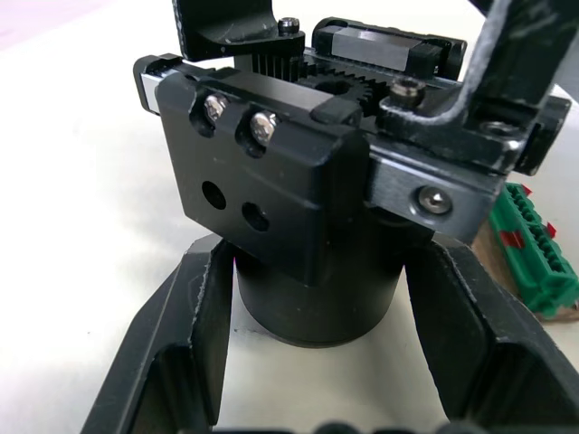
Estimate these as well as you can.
closer to camera: the point at (522, 222) or the point at (156, 66)?
The point at (156, 66)
Could you figure out which of the point at (265, 259) and the point at (82, 305) is farther away?
The point at (82, 305)
Depth of the point at (397, 38) from the viewer?
79 mm
Report the depth value at the point at (223, 233).
72 mm
Where along the depth axis is the point at (233, 216), counting from the camera?
67 mm
Distance, the point at (522, 222) to the point at (156, 66)?
114 mm
